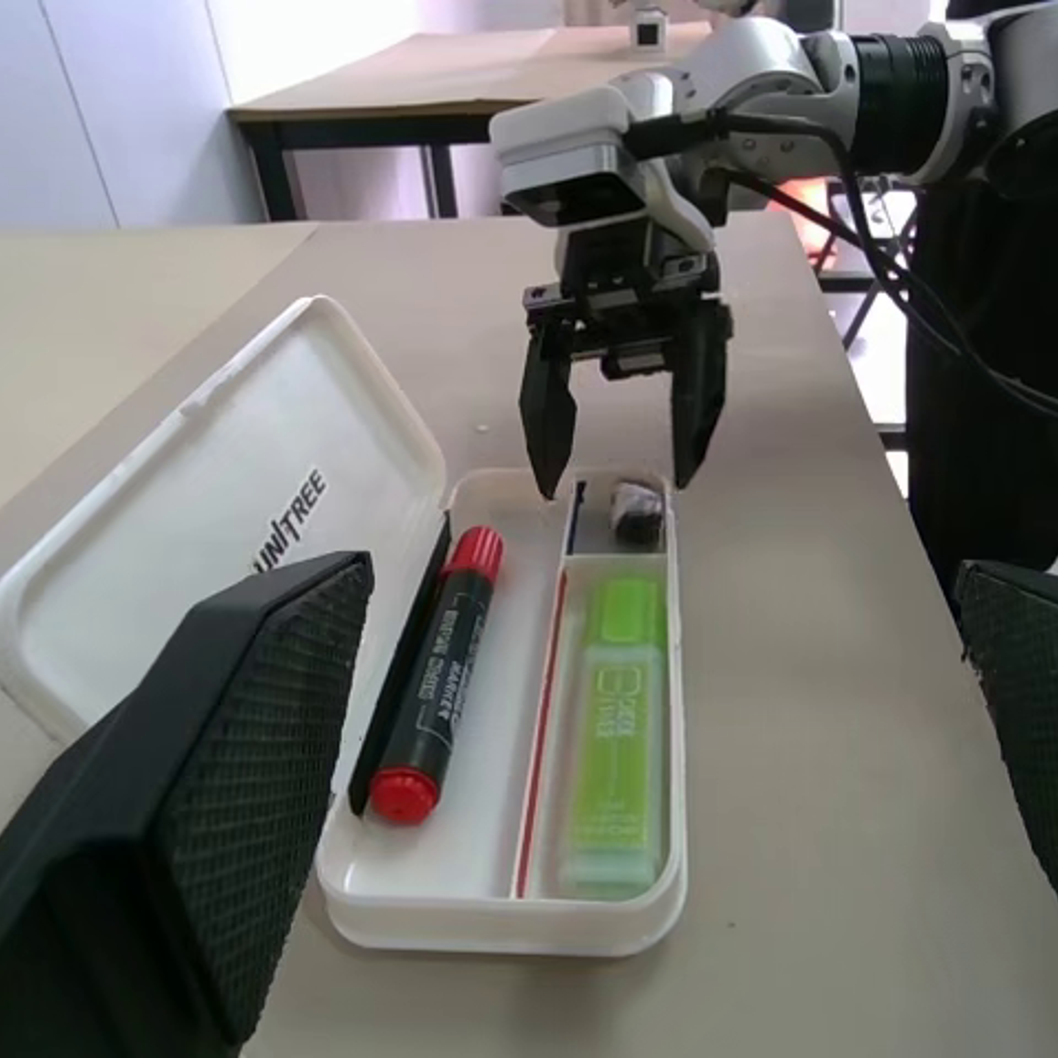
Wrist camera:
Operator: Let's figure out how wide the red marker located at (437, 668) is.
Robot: About 16 mm
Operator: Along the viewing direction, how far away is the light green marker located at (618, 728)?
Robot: About 246 mm
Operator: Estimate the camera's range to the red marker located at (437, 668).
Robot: About 261 mm
